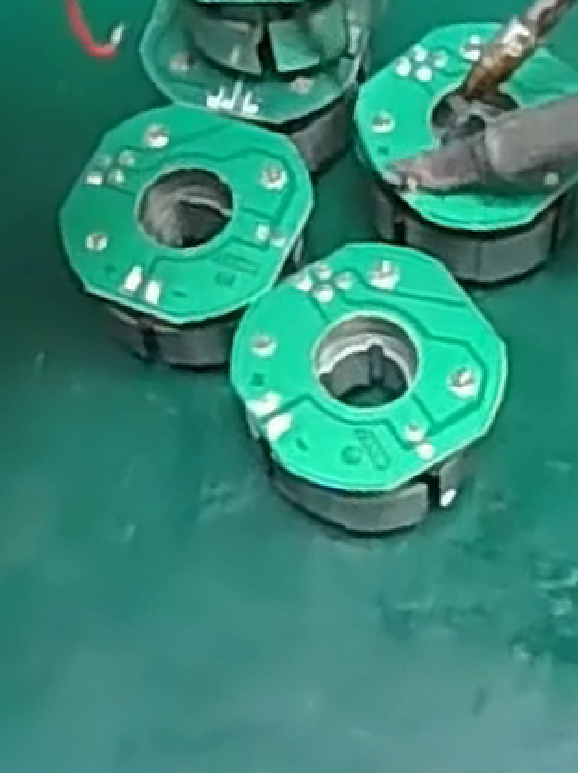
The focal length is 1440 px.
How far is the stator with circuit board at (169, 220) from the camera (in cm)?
19.3
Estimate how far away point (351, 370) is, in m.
0.170
